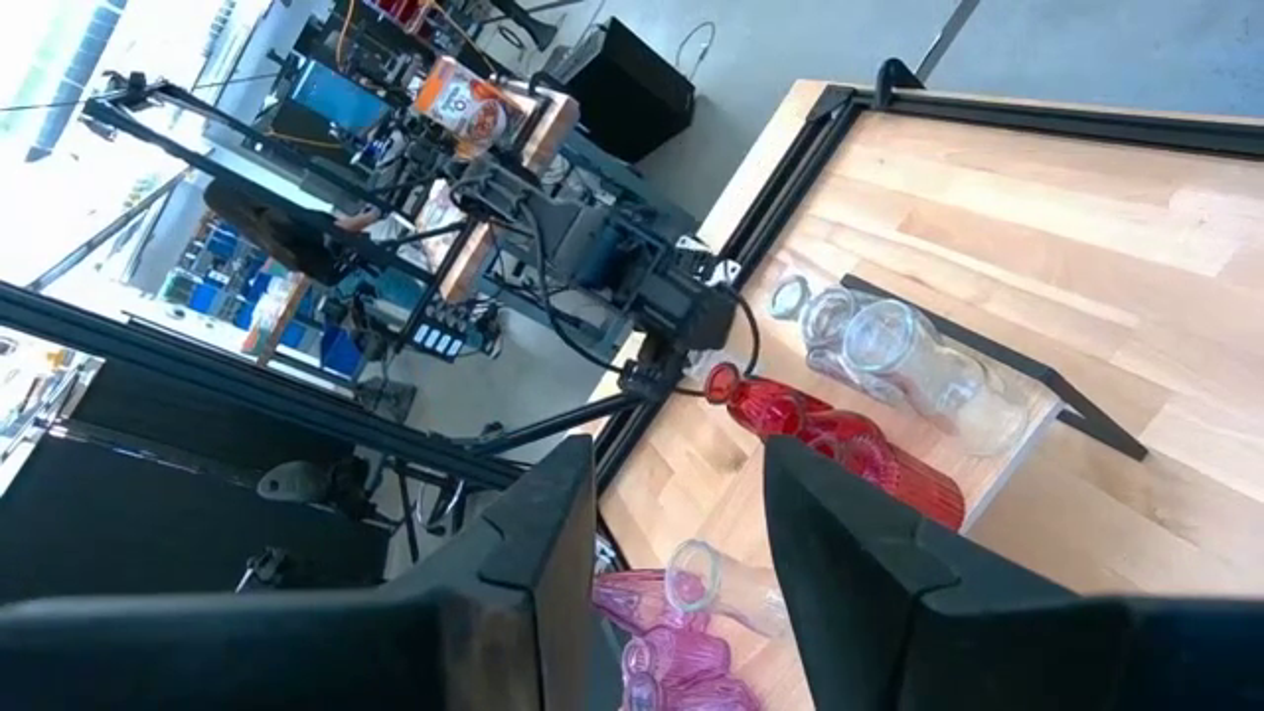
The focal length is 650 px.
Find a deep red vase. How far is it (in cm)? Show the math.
Position in the image: (775, 407)
Opposite edges: (707, 378), (963, 499)
Apparent size = sqrt((963 - 707)^2 + (499 - 378)^2) = 283 px
Real size ≈ 19.8 cm
Depth = focal length * real size / apparent size = 650 * 19.8 / 283 = 45.5 cm
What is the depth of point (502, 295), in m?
2.246
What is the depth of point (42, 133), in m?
3.627
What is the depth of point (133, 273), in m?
3.661
